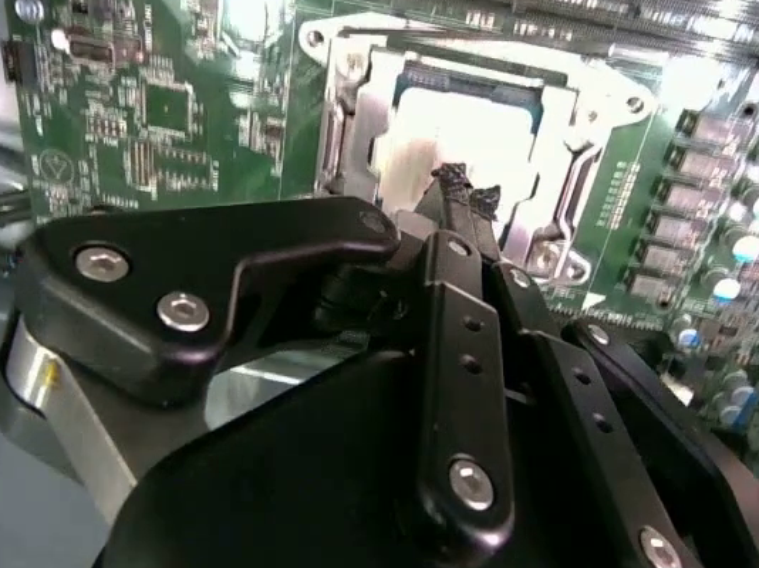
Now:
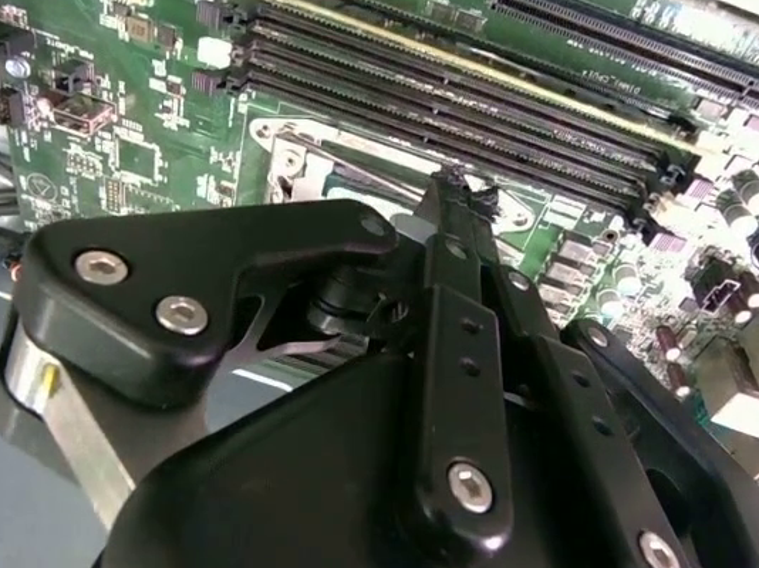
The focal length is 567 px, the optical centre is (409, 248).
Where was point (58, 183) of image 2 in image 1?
[76, 158]
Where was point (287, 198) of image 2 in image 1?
[348, 117]
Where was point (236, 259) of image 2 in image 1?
on the gripper
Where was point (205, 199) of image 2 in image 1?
[248, 148]
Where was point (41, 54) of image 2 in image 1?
out of view
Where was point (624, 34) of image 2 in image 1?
out of view
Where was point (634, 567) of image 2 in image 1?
on the gripper
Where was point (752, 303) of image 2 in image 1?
out of view
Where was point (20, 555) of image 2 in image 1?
out of view
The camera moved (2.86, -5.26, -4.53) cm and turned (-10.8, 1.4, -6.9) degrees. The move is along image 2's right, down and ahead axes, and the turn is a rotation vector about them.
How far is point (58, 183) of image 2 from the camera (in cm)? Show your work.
In image 1: (76, 158)
Lens distortion: small
Without the rotation = (76, 158) rotated by (10.8, -1.4, 6.9) degrees = (58, -3)
Shift in y = -3 - 183 = -186 px
Pixels from centre = -3 - 248 = -251 px
Depth = (focal length × move down - pixels from centre × move ahead) / shift = (567 × (-5.26) - (-251) × (-4.53)) / (-186) = (-2982.42 - 1137.03) / (-186) = -4119.45 / (-186) = 22.1 cm
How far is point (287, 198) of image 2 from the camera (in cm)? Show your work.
In image 1: (348, 117)
Lens distortion: small
Without the rotation = (348, 117) rotated by (10.8, -1.4, 6.9) degrees = (353, -10)
Shift in y = -10 - 198 = -208 px
Pixels from centre = -10 - 248 = -258 px
Depth = (focal length × move down - pixels from centre × move ahead) / shift = (567 × (-5.26) - (-258) × (-4.53)) / (-208) = (-2982.42 - 1168.74) / (-208) = -4151.16 / (-208) = 20.0 cm
